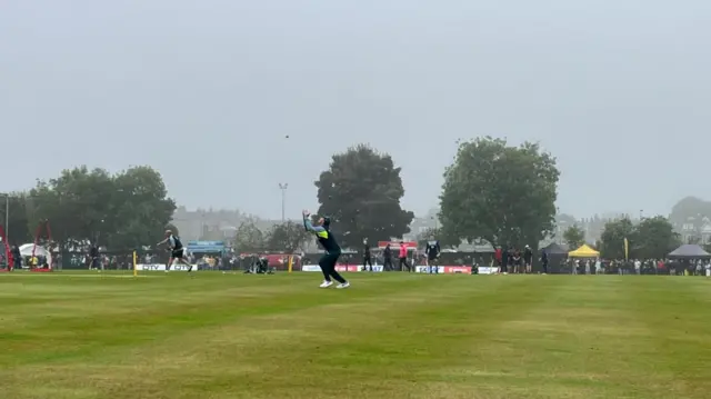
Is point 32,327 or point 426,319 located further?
point 426,319

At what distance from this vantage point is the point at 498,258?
7675 cm

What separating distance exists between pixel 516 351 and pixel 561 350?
709 millimetres

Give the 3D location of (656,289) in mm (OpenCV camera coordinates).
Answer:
(10487, 3140, 33250)

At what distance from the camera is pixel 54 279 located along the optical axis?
36.9 metres

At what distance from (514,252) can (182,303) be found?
5808cm

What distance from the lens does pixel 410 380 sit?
9766 mm

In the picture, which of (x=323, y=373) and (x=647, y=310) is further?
(x=647, y=310)

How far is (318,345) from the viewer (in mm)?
12836

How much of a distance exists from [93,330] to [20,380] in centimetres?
508

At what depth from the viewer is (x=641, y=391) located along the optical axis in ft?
30.5

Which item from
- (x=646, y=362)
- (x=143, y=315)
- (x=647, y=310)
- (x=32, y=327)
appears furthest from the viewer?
(x=647, y=310)

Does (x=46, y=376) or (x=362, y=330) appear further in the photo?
(x=362, y=330)

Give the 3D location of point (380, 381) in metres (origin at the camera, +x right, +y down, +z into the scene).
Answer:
(0.25, 1.85, 9.66)

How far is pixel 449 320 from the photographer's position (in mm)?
17297

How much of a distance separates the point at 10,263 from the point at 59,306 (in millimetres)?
48544

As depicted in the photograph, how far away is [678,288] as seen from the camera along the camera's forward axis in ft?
113

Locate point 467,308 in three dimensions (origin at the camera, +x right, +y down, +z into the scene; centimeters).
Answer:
(247, 240, 2105)

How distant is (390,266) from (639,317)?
50735 millimetres

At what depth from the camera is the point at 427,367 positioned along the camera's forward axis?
1082 centimetres

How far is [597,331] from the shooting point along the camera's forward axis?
15.6m

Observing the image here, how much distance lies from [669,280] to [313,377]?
38.0 m

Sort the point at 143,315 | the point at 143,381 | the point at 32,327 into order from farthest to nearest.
the point at 143,315, the point at 32,327, the point at 143,381
